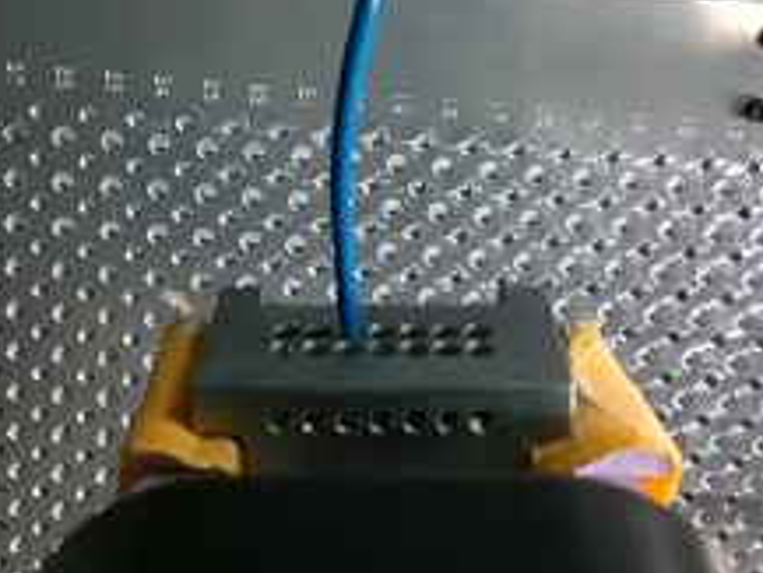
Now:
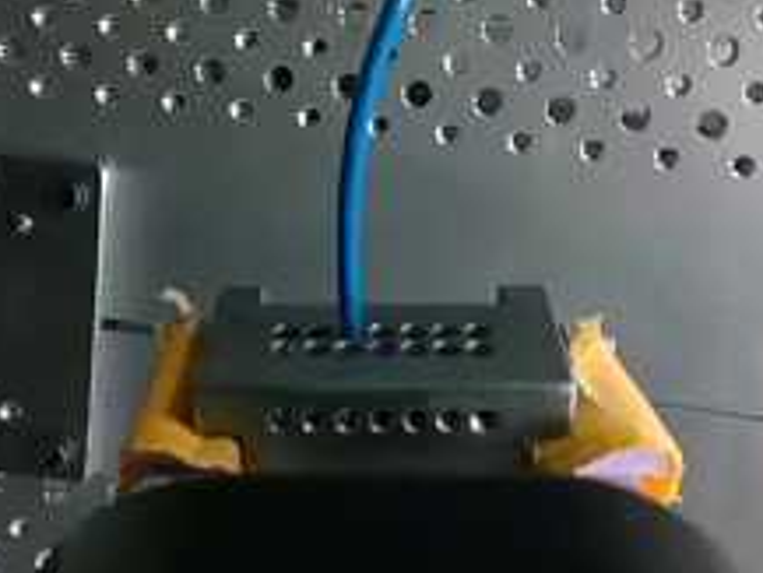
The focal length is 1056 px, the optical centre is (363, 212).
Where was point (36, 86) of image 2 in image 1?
out of view
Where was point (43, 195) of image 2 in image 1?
out of view
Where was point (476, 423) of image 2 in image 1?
moved
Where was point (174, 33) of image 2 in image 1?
out of view
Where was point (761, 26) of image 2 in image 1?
out of view
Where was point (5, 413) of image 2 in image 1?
out of view
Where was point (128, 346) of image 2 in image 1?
out of view
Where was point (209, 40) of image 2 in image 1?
out of view
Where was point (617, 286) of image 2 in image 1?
out of view
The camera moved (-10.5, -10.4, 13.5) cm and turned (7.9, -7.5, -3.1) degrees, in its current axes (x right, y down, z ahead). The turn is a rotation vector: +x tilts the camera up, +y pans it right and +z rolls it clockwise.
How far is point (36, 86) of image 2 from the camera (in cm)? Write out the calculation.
Match in image 1: out of view, so can't triangulate
Depth ≈ 31.3 cm
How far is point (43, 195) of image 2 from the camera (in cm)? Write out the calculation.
Match in image 1: out of view, so can't triangulate
Depth ≈ 31.2 cm
